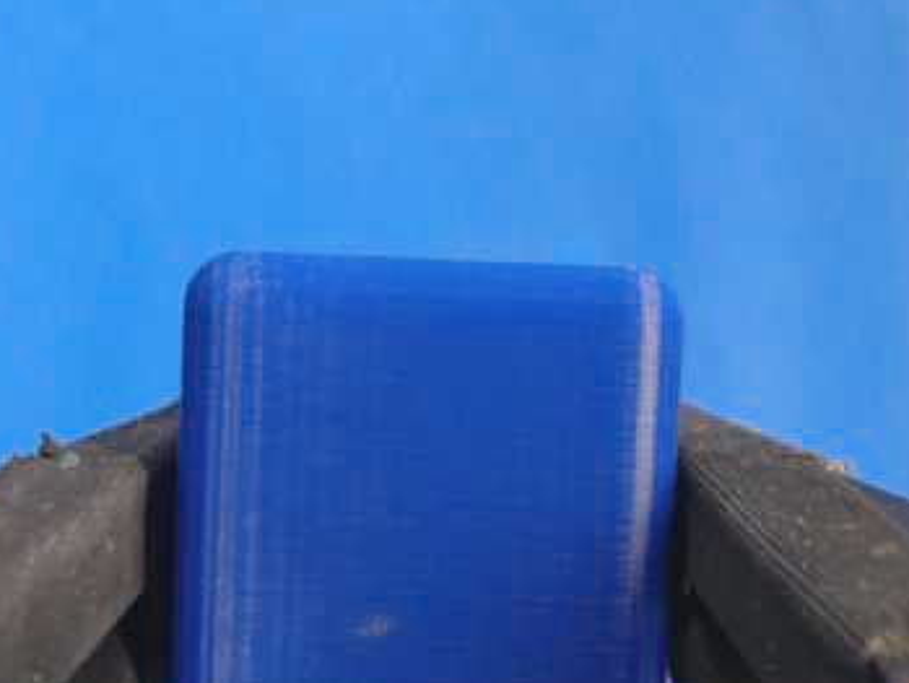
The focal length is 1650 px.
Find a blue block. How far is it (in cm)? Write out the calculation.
Position in the image: (424, 512)
Edges: (181, 499), (671, 520)
Size in the image = √((671 - 181)² + (520 - 499)²) = 490 px
Real size ≈ 4.0 cm
Distance from the camera = focal length · real size / size in the image = 1650 · 4.0 / 490 = 13.5 cm
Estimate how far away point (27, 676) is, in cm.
11.3
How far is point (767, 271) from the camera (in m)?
0.373
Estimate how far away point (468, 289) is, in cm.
13.5
